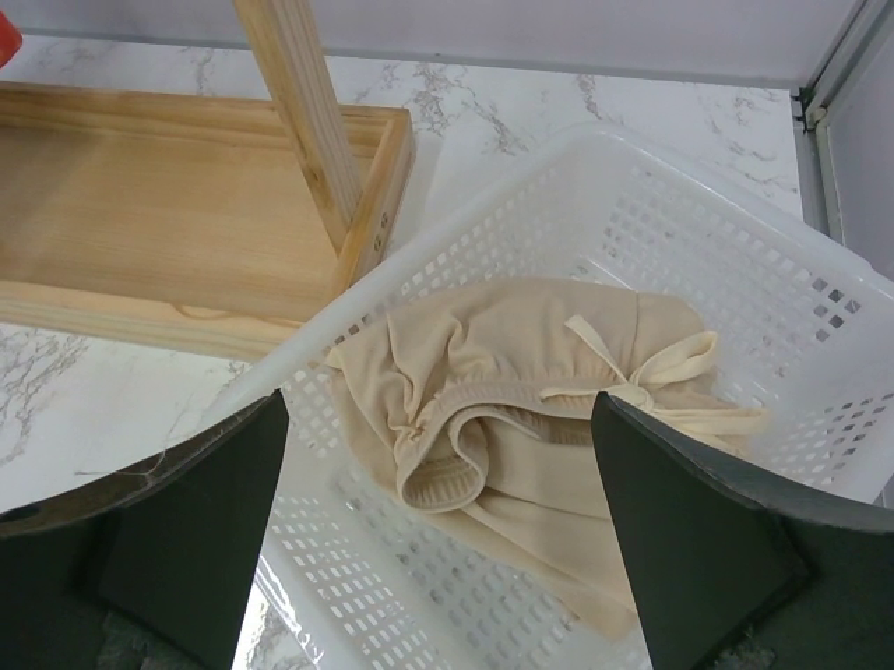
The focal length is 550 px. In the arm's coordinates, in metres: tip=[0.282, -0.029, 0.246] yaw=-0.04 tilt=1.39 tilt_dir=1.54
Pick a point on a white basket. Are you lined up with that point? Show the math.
White basket: at (373, 589)
Going straight down, the gripper lands at: (461, 534)
Offset right in the image ~ -0.051 m
Offset up in the image ~ -0.027 m
Image right, in the arm's axes = (cos(yaw), sin(yaw)) = (cos(-0.04), sin(-0.04)) = (0.999, -0.040)
Image up, in the arm's axes = (-sin(yaw), cos(yaw)) = (0.040, 0.999)
Move = offset right * image right + offset up * image up = -0.051 * (0.999, -0.040) + (-0.027) * (0.040, 0.999) = (-0.052, -0.025) m
New position = tip + move = (0.282, -0.029) + (-0.052, -0.025) = (0.230, -0.054) m
Length of the move = sqrt((-0.052)**2 + (-0.025)**2) = 0.058 m
Lined up (within 0.02 m)? 0.058 >= 0.02, so no
